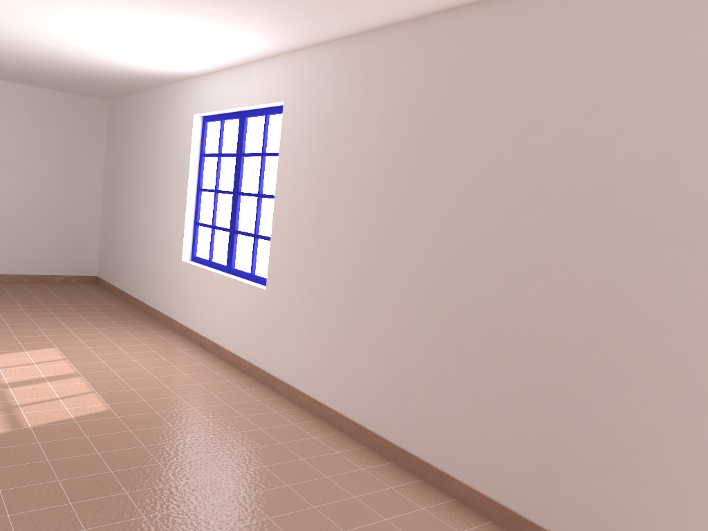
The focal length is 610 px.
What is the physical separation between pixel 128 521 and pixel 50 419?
130cm

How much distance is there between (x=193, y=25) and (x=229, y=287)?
2.12 meters

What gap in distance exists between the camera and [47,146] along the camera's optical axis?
792 centimetres

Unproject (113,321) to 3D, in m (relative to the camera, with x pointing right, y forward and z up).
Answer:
(-2.45, 6.24, -0.57)

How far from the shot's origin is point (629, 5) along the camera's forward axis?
2.46m

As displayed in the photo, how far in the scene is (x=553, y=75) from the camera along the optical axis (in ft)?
8.95

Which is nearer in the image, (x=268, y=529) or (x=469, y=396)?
(x=268, y=529)

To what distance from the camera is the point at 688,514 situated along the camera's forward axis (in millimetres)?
2221

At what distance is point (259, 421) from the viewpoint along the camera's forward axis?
389 cm

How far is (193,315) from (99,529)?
3.42 m

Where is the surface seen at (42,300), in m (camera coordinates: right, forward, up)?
(-3.52, 6.93, -0.39)

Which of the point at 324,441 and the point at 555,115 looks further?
the point at 324,441

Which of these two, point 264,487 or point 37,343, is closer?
point 264,487

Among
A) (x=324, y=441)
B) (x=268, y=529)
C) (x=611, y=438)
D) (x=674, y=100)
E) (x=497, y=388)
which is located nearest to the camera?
(x=674, y=100)

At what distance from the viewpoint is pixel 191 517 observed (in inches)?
104

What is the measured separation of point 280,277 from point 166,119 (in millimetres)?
2947

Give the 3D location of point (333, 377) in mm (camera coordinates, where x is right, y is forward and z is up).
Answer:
(-133, 3986, -730)

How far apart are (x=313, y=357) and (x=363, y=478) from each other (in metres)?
1.12

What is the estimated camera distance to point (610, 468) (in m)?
2.46

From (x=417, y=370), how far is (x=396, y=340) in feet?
0.76

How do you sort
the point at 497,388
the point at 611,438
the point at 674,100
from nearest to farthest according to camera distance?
1. the point at 674,100
2. the point at 611,438
3. the point at 497,388

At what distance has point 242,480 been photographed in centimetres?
306

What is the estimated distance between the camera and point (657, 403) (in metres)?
2.32
